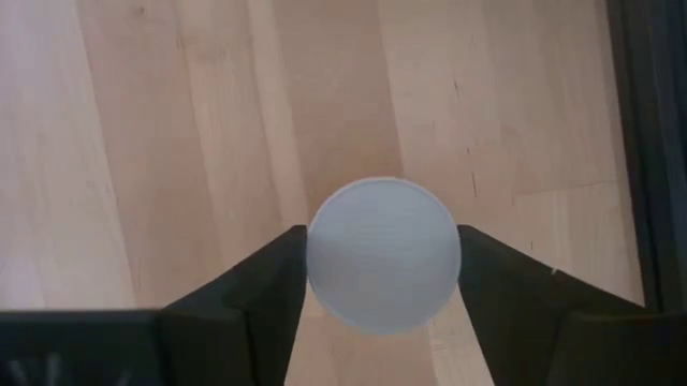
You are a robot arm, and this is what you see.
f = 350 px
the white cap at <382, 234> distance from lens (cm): 9.7
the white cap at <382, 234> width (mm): 42
